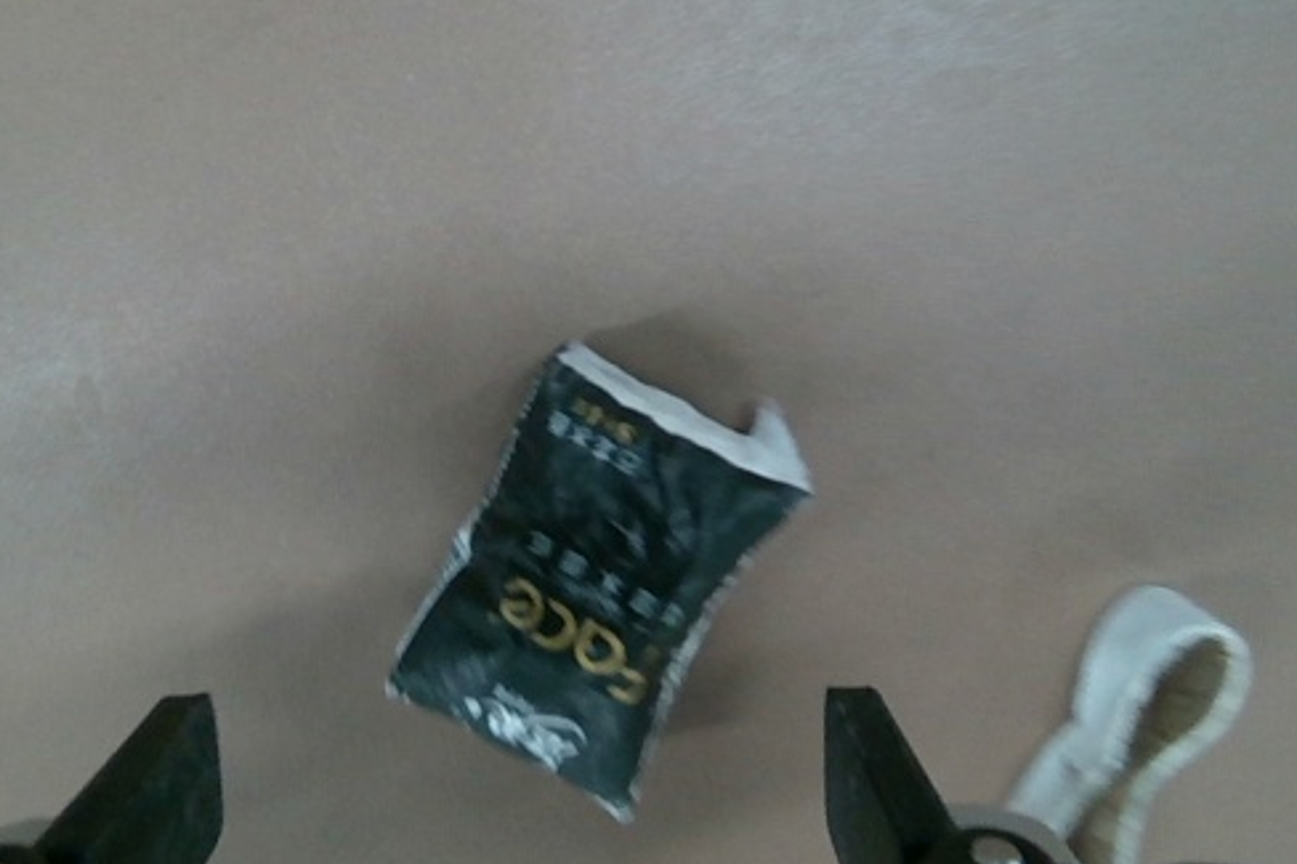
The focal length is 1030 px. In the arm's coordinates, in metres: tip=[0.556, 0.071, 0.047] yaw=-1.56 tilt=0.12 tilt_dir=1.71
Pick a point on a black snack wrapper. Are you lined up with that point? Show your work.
Black snack wrapper: at (599, 586)
Spot straight below the gripper: (551, 633)
Offset right in the image ≈ 0.010 m
Offset up in the image ≈ 0.009 m
Image right, in the arm's axes = (cos(yaw), sin(yaw)) = (cos(-1.56), sin(-1.56)) = (0.011, -1.000)
Image up, in the arm's axes = (-sin(yaw), cos(yaw)) = (1.000, 0.011)
Move = offset right × image right + offset up × image up = 0.010 × (0.011, -1.000) + 0.009 × (1.000, 0.011) = (0.009, -0.010) m
New position = tip + move = (0.556, 0.071) + (0.009, -0.010) = (0.565, 0.061) m
Length of the move = √(0.009² + (-0.010)²) = 0.013 m
Lined up (within 0.02 m)? 0.013 < 0.02, so yes
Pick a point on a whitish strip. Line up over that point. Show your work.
Whitish strip: at (1144, 692)
Spot straight below the gripper: (551, 633)
Offset right in the image ≈ 0.114 m
Offset up in the image ≈ -0.016 m
Image right, in the arm's axes = (cos(yaw), sin(yaw)) = (cos(-1.56), sin(-1.56)) = (0.011, -1.000)
Image up, in the arm's axes = (-sin(yaw), cos(yaw)) = (1.000, 0.011)
Move = offset right × image right + offset up × image up = 0.114 × (0.011, -1.000) + (-0.016) × (1.000, 0.011) = (-0.015, -0.114) m
New position = tip + move = (0.556, 0.071) + (-0.015, -0.114) = (0.541, -0.043) m
Length of the move = √((-0.015)² + (-0.114)²) = 0.115 m
Lined up to begin with (within 0.02 m)? 0.115 ≥ 0.02, so no
